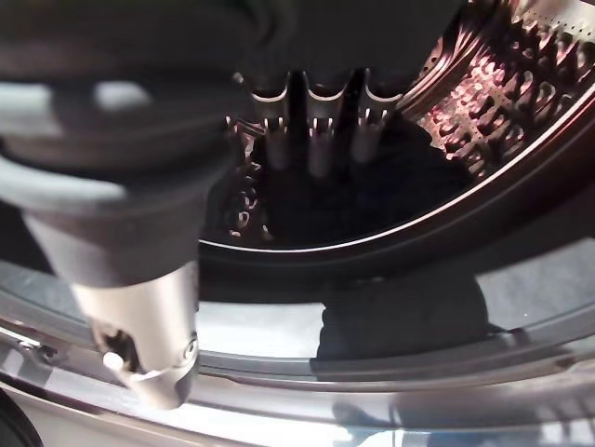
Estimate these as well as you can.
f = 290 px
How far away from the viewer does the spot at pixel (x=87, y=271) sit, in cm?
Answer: Close to 5.8 cm.
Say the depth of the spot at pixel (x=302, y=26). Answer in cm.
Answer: About 6.1 cm.
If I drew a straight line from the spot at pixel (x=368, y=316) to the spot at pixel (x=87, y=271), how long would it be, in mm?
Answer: The distance is about 138 mm.
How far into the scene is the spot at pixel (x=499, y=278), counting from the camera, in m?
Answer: Roughly 0.132 m.
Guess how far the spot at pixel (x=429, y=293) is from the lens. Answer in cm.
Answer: 15.5 cm from the camera.
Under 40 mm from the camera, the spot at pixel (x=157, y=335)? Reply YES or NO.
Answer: NO
